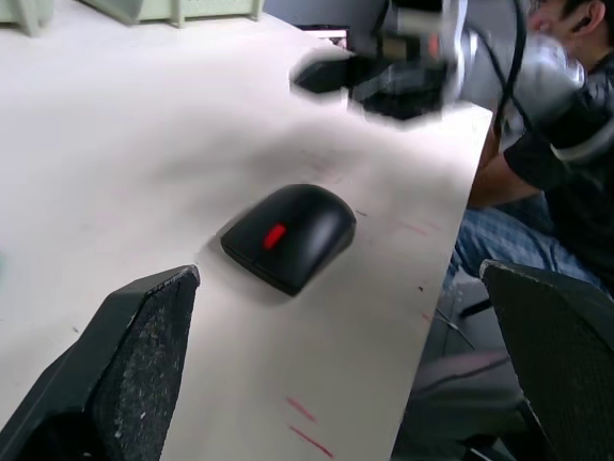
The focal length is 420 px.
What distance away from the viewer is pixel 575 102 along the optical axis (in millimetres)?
333

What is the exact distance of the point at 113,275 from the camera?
21.2 centimetres

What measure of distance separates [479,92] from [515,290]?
278 mm

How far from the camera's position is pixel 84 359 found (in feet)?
0.200

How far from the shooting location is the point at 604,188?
14.85 inches

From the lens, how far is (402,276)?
0.283 meters

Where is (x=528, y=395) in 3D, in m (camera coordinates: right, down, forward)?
(0.045, 0.034, 0.086)

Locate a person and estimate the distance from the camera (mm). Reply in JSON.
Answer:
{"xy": [588, 95], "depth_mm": 332}

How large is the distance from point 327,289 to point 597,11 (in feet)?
3.104

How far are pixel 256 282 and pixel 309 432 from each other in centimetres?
8.9

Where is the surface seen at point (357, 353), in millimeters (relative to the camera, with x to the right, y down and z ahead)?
(26, 64, 219)

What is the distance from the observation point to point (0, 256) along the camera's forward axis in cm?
20.1

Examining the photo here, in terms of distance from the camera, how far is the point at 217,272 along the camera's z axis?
23.7cm

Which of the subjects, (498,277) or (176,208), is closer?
(498,277)

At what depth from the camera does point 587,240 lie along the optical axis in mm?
902

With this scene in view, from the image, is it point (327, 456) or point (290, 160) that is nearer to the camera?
point (327, 456)

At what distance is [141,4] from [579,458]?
1.999ft
